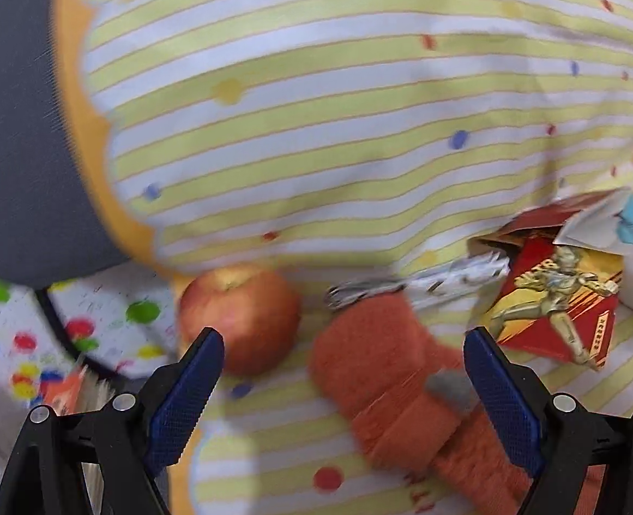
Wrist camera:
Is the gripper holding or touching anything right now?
Nothing that can be seen; its jaws are open

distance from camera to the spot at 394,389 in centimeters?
The range from the camera to the spot at 394,389 is 15.9 centimeters.

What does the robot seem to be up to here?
It seems to be reaching down with open jaws, perhaps to pick up one of the items lying on the striped fabric.

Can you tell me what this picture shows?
A gripper with two dark blue pads hovers over yellow-and-white striped fabric where an apple, a fuzzy orange-red cloth item, a silvery wrapper and a red packet with a golden armored figure are lying.

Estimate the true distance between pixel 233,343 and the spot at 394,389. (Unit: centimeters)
The real-world distance between pixel 233,343 and the spot at 394,389 is approximately 9.3 centimeters.

